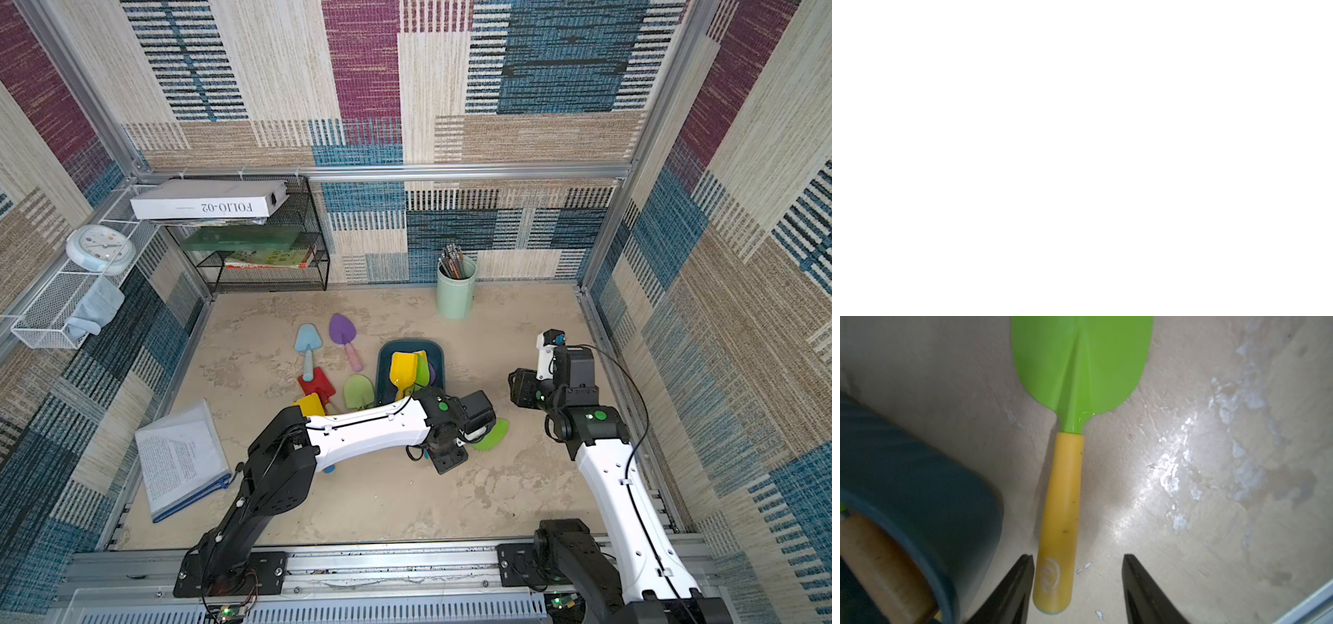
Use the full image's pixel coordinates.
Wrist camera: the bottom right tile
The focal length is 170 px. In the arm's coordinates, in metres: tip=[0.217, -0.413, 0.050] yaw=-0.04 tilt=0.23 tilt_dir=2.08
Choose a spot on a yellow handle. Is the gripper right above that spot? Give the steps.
Yellow handle: pixel (1061, 515)
Spot straight below the gripper: (1079, 554)
Gap right in the image ≈ -0.010 m
Gap up in the image ≈ 0.024 m
Image right, in the arm's axes = (cos(yaw), sin(yaw)) = (cos(-0.04), sin(-0.04)) = (0.999, -0.040)
Image up, in the arm's axes = (-sin(yaw), cos(yaw)) = (0.040, 0.999)
Move = gap right * image right + gap up * image up = -0.010 * (0.999, -0.040) + 0.024 * (0.040, 0.999) = (-0.009, 0.024) m
Target = tip + move = (0.217, -0.413) + (-0.009, 0.024) = (0.208, -0.389) m
Distance to move = sqrt((-0.009)^2 + 0.024^2) = 0.026 m
Lined up (within 0.02 m)? 0.026 >= 0.02, so no
